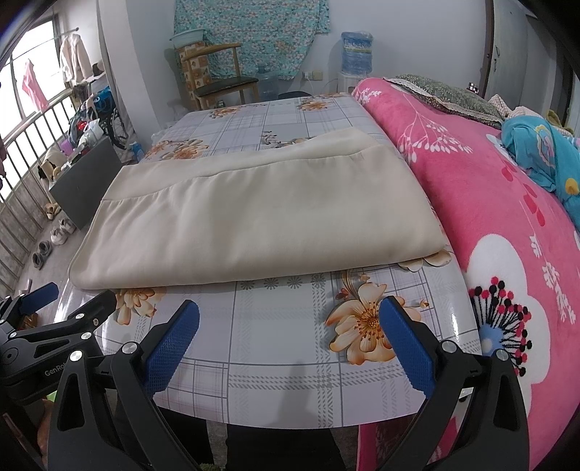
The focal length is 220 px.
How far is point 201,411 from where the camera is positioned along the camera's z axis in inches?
5.70

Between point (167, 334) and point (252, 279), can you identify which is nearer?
point (167, 334)

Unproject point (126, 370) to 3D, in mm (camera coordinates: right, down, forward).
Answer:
(-52, 42, 49)

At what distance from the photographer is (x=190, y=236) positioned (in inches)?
8.32

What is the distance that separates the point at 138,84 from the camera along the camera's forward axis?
106.3 cm

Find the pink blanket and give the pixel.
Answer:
(508, 225)

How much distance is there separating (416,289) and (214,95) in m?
1.419

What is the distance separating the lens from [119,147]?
58.98 inches

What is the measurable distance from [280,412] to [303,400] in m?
0.022

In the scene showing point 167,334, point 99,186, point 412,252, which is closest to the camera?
point 167,334

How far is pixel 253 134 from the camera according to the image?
445 millimetres

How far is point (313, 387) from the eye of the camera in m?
0.157

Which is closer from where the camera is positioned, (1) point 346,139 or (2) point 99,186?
(1) point 346,139

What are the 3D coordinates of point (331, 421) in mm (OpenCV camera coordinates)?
(37, 149, 136)

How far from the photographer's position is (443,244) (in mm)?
198

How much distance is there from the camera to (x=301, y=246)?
20.4 centimetres

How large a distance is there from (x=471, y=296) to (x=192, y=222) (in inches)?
12.53

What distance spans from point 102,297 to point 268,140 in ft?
1.323
